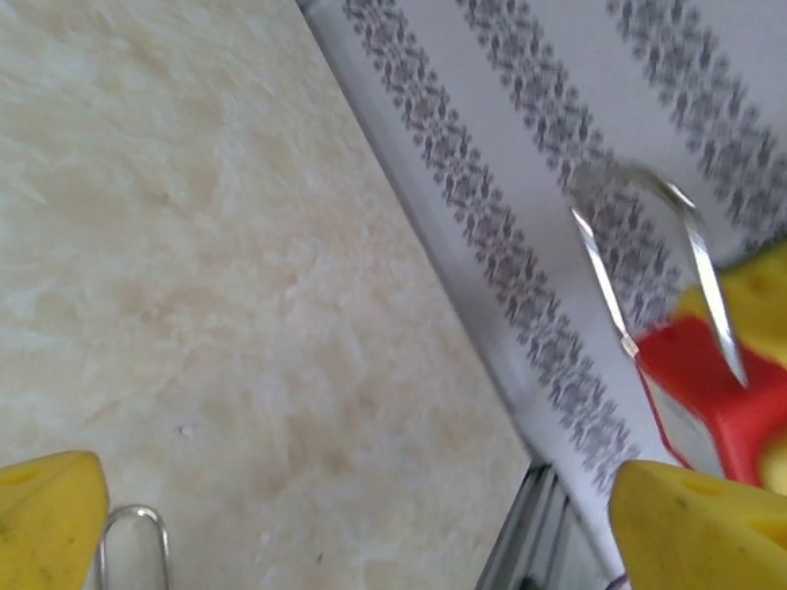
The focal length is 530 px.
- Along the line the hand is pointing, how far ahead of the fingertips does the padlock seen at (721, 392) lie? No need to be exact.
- Looks like 3 centimeters.
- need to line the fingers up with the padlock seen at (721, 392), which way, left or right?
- From what I can see, right.
